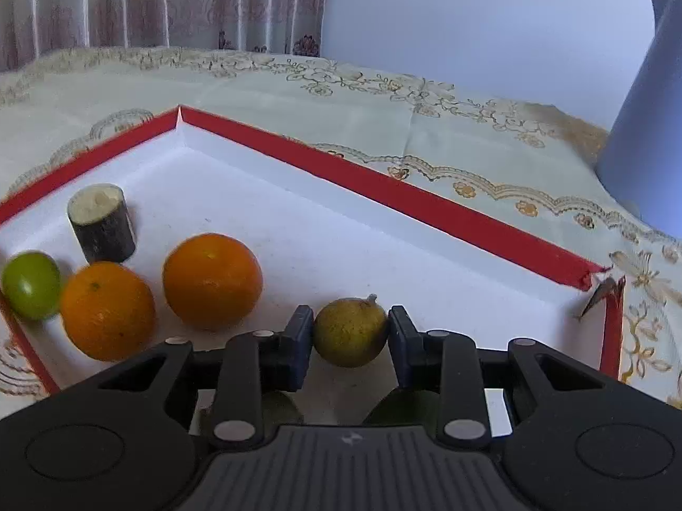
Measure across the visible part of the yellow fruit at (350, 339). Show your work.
True span: about 2.5 cm
Opposite edges: (345, 298), (354, 366)
Span in the image = sqrt((354 - 345)^2 + (366 - 298)^2) = 69 px
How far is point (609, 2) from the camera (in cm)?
64.0
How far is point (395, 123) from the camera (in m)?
0.366
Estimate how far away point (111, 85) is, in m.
0.393
